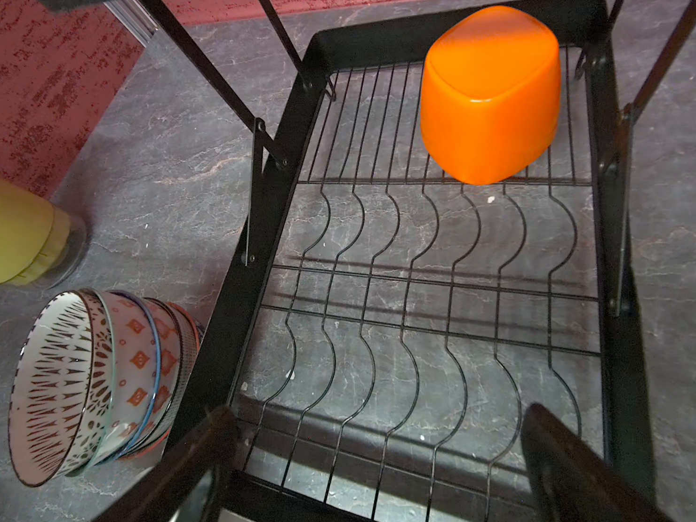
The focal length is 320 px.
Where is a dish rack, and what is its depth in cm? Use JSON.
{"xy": [265, 224], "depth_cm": 29.6}
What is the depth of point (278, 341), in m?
0.303
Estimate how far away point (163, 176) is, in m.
0.447
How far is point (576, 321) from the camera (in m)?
0.229
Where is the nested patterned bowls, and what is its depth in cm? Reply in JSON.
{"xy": [94, 385], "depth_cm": 19.0}
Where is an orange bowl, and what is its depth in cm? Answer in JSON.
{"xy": [491, 97], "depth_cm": 21.9}
